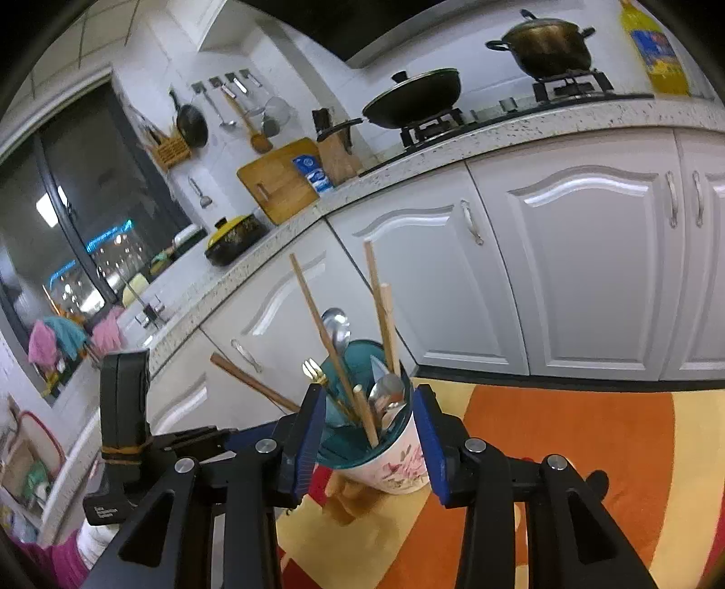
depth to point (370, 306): 36.1 inches
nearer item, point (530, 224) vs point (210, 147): point (530, 224)
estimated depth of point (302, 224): 27.7 inches
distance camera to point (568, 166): 13.0 inches
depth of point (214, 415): 22.1 inches
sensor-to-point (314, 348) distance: 30.0 inches
